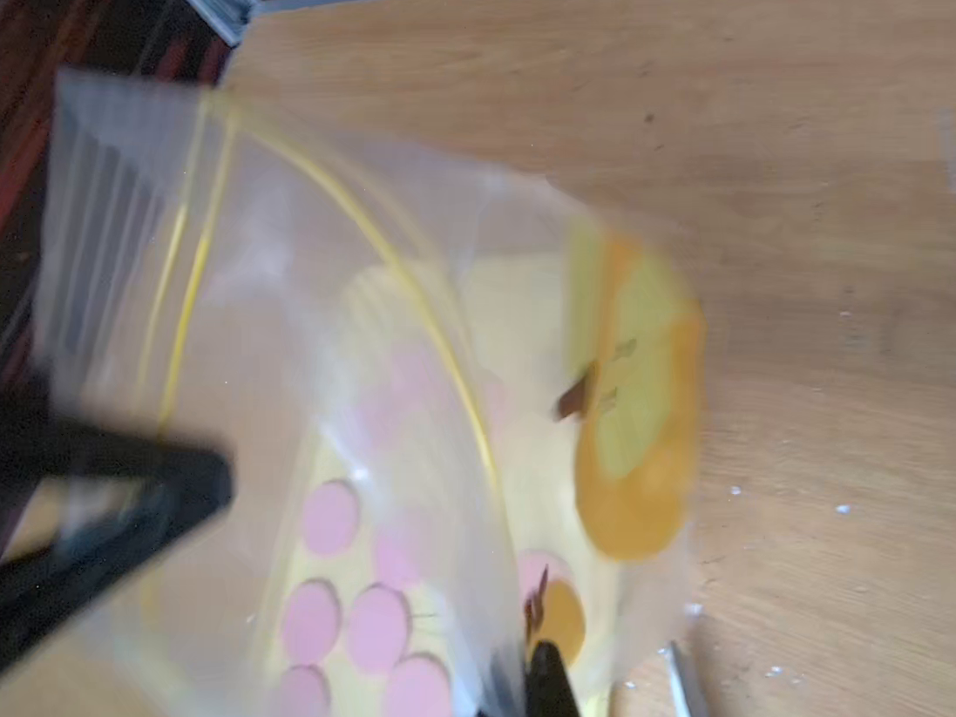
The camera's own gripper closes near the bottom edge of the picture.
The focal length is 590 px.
0.1 metres forward along the gripper axis — would that still leave it short of the cookies? (Y/N)

Y.

Left/right offset of the cookies with respect to the end effector, in m?

left by 0.078

